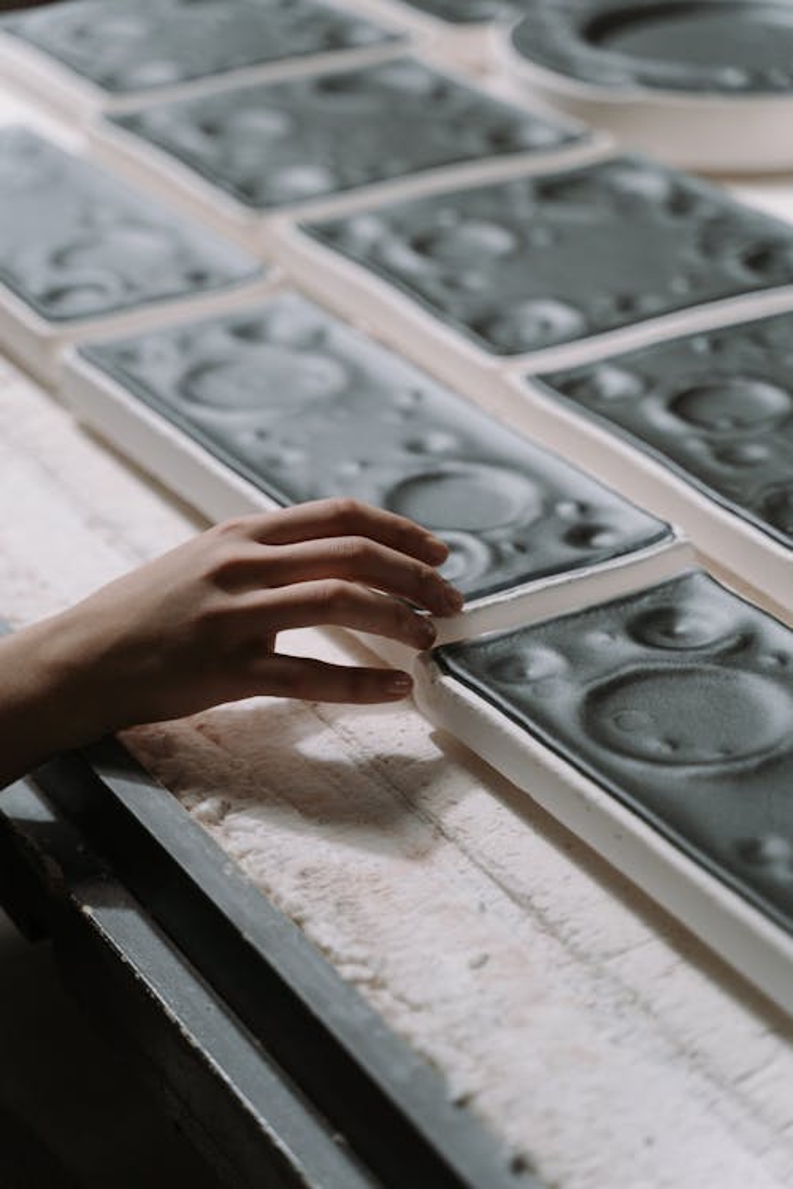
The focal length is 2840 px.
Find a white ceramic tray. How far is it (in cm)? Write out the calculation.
Pixel: (405, 470)
Opposite edges: (72, 351), (676, 569)
Span in pixels = sqrt((676 - 72)**2 + (569 - 351)**2) = 642 px
Actual span ~ 26.0 cm
Distance = focal length * actual span / span in pixels = 2840 * 26.0 / 642 = 115.0 cm
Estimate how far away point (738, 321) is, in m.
1.252
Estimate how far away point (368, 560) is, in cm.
99.9
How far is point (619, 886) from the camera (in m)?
0.946
